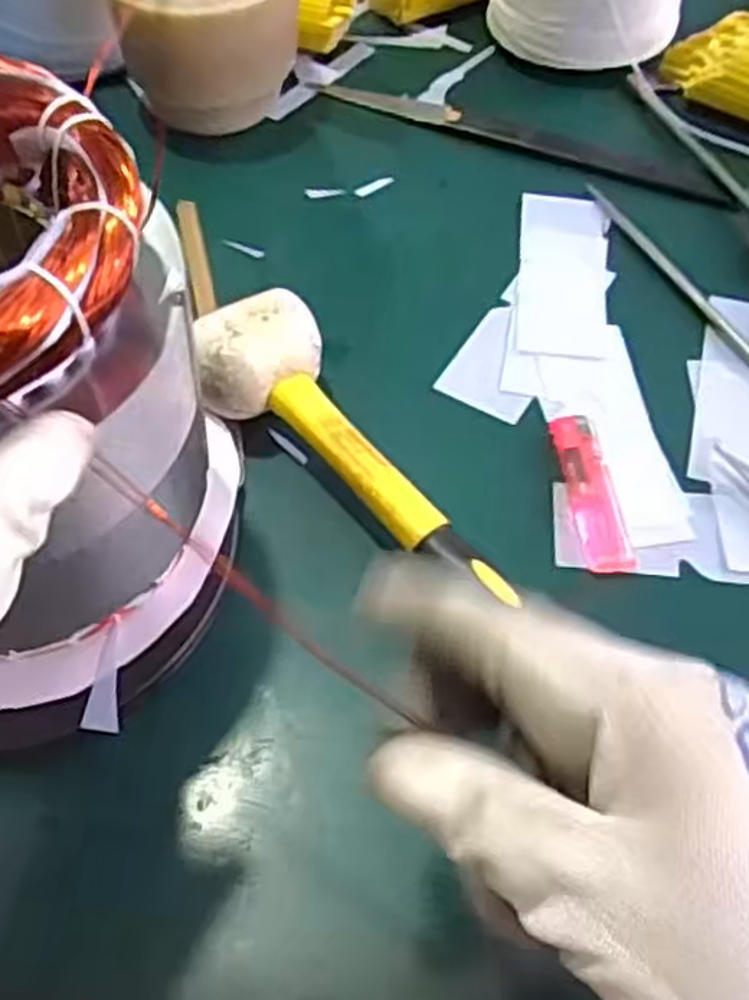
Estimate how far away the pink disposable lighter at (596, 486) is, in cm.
40.9
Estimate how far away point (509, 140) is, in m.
0.548
